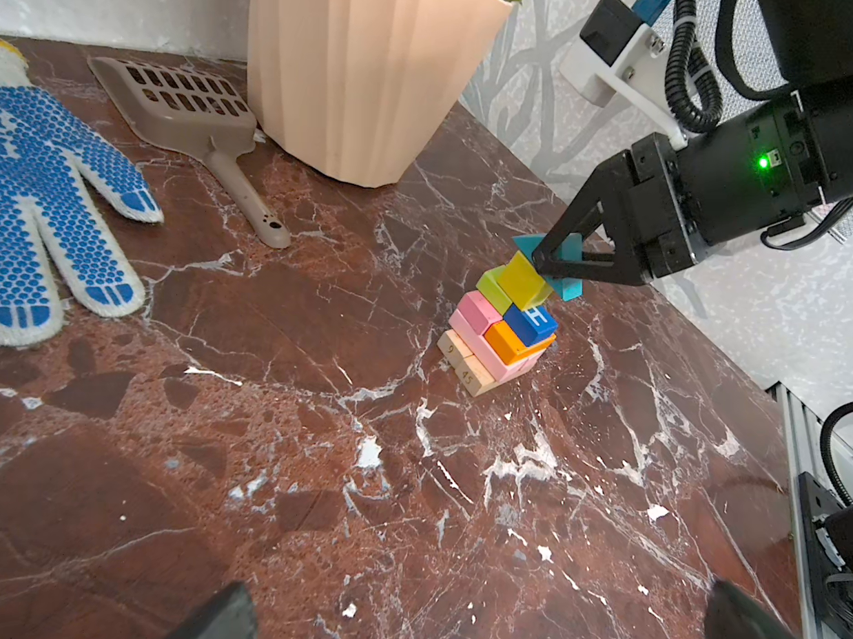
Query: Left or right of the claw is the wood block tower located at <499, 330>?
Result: Right.
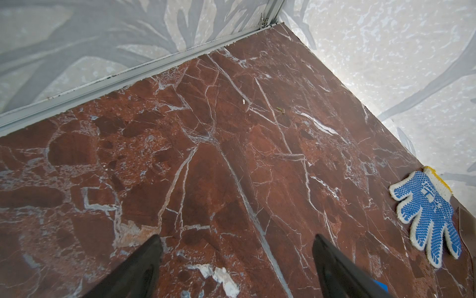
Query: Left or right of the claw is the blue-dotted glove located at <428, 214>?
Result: Right.
